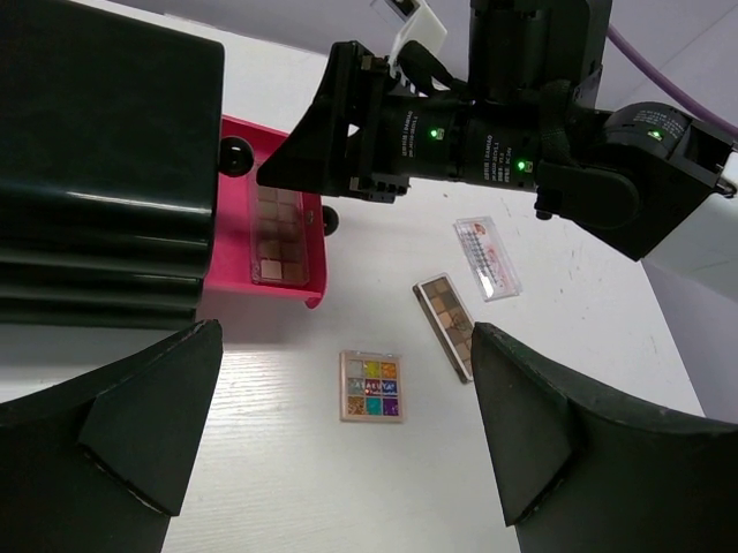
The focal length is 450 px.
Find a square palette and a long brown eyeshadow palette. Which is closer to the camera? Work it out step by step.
Square palette: at (370, 375), depth ≈ 47.9 cm
Long brown eyeshadow palette: at (450, 319), depth ≈ 54.8 cm
Compare the depths: 47.9 < 54.8
Closer to the camera: square palette
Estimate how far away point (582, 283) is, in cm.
68.4
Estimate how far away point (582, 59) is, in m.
0.23
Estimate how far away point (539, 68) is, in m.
0.24
